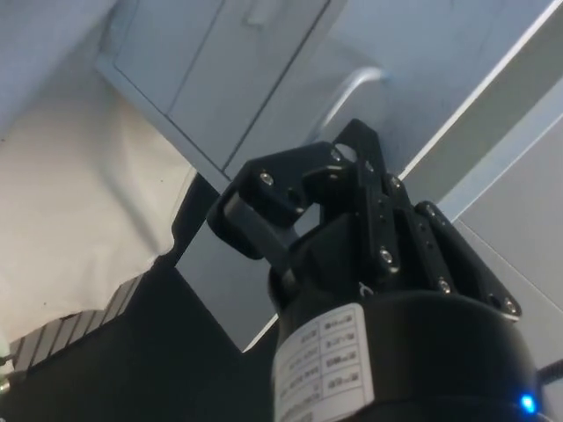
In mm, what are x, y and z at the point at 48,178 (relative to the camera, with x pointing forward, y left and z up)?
(600, 261, 47)

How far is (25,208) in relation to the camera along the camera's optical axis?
61.2 cm

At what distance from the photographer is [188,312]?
1.179 metres

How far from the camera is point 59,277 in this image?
802mm

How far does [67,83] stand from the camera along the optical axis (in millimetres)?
511

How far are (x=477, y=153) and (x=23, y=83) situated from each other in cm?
37.9

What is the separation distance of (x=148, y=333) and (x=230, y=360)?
185 millimetres

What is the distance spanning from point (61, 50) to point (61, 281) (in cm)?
44.2

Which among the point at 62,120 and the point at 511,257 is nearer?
the point at 62,120

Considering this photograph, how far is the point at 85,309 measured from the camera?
92.9 centimetres

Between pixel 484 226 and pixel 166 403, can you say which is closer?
pixel 166 403

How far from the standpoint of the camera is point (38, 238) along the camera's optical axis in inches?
26.84

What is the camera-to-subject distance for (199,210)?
3.357ft

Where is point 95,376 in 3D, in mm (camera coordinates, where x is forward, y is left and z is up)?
(1057, 368, -306)

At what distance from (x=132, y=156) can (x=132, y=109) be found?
0.090 m

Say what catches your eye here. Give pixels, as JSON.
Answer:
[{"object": "curved handle", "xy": [353, 88]}]

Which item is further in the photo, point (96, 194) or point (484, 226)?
point (484, 226)

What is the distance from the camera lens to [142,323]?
3.759 ft
